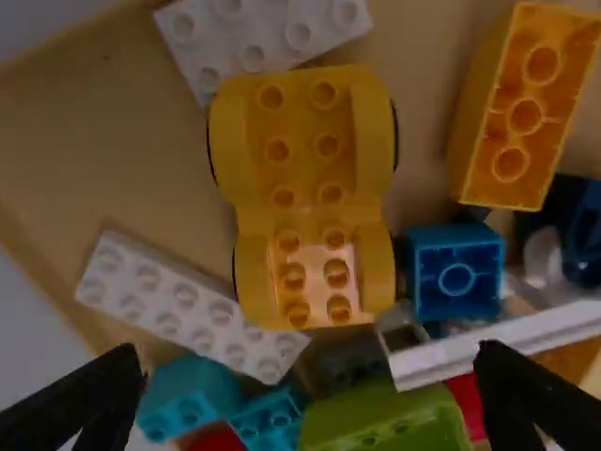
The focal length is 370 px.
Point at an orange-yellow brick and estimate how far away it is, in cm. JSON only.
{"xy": [526, 107], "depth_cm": 12.6}
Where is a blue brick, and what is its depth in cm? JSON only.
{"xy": [457, 274], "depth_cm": 14.0}
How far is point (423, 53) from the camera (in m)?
0.134
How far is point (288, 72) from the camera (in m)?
0.115
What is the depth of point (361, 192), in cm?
12.4
